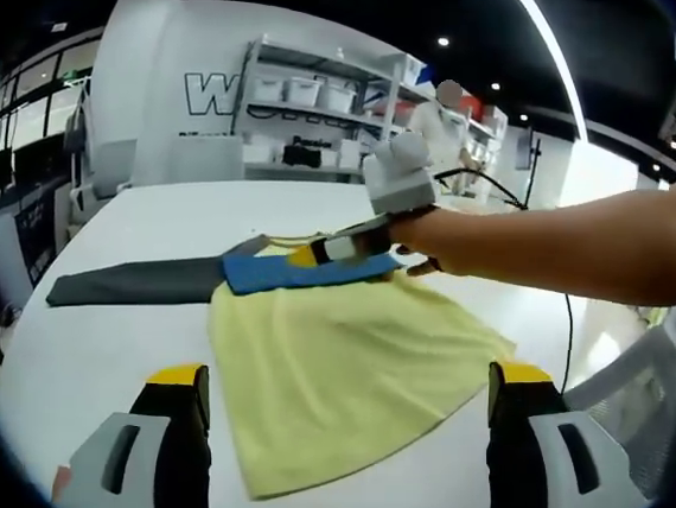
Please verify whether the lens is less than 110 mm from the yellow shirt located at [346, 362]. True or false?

False

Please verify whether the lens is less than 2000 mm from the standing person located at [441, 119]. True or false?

True

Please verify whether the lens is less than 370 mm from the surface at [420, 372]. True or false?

True

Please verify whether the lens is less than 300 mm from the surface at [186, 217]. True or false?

False

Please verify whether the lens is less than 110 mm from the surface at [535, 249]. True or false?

False

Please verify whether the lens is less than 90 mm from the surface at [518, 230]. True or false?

False

